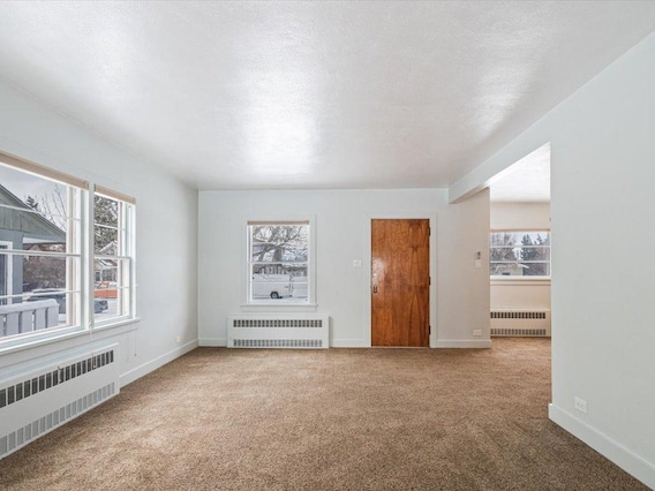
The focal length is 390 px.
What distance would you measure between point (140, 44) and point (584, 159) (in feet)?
9.81

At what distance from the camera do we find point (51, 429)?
3.01 meters

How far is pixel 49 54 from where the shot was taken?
2.30 m

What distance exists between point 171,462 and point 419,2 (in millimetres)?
3040

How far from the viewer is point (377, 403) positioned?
3656mm

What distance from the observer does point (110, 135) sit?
3.79 m

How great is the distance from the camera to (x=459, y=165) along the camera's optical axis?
191 inches

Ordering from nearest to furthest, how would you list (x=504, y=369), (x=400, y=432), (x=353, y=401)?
1. (x=400, y=432)
2. (x=353, y=401)
3. (x=504, y=369)

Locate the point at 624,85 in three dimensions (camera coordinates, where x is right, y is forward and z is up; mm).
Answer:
(1802, 2374, 969)

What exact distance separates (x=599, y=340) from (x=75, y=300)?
13.9 ft

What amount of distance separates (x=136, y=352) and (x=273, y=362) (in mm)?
1702

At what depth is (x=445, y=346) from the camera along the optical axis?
6134 mm

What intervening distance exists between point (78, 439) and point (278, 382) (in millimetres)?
1968

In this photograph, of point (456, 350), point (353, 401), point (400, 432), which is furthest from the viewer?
point (456, 350)

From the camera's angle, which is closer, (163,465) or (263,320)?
(163,465)

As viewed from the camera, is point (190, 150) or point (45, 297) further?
point (190, 150)

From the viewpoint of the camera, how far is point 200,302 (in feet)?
21.1

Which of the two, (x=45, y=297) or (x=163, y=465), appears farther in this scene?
(x=45, y=297)

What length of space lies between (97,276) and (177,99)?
6.94 ft

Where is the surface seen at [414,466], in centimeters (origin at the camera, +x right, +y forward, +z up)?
(56, 252, -142)

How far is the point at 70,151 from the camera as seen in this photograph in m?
3.43

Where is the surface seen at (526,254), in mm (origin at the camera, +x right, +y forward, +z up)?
(3839, 7546, -167)

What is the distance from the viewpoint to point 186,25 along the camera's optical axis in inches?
78.7
